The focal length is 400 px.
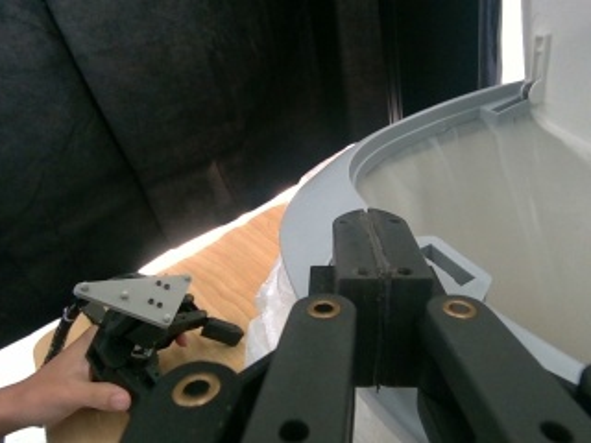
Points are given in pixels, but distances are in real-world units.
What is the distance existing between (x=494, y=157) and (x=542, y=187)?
0.033 meters

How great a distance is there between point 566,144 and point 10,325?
1425 mm

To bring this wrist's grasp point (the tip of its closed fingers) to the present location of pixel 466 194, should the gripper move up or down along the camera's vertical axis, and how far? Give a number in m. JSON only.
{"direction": "up", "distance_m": 0.021}

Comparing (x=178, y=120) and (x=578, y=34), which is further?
(x=178, y=120)

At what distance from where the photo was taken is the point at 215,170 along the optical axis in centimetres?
135.5

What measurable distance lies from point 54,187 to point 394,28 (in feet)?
4.017

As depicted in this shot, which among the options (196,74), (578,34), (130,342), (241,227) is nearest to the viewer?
(578,34)

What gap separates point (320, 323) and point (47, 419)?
0.384 metres

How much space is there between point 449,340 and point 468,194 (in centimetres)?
17.7

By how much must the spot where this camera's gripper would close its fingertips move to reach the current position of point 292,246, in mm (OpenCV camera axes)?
(-20, 2, 18)

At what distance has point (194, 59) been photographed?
3.868 ft

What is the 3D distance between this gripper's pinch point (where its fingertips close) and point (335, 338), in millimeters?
51

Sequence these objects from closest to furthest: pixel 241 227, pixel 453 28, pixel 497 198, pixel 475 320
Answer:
pixel 475 320 → pixel 497 198 → pixel 241 227 → pixel 453 28

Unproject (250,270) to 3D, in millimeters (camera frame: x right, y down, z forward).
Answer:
(-58, 64, 532)

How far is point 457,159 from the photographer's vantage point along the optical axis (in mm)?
212

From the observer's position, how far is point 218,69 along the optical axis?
122.5 centimetres

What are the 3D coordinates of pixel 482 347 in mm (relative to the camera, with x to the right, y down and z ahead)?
(29, 19, 59)

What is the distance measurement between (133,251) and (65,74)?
1.771ft

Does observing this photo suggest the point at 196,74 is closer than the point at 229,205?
Yes

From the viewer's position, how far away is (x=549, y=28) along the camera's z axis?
0.592ft

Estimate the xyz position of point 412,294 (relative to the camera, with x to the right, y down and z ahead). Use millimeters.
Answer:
(23, 14, 78)

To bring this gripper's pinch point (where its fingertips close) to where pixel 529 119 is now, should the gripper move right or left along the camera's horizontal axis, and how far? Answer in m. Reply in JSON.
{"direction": "right", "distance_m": 0.106}

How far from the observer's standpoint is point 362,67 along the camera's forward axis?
1449 millimetres

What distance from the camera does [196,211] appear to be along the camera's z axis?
54.15 inches

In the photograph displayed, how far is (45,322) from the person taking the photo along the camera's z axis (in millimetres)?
1257

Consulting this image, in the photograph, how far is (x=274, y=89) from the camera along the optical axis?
1.356 meters

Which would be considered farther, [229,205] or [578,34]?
[229,205]
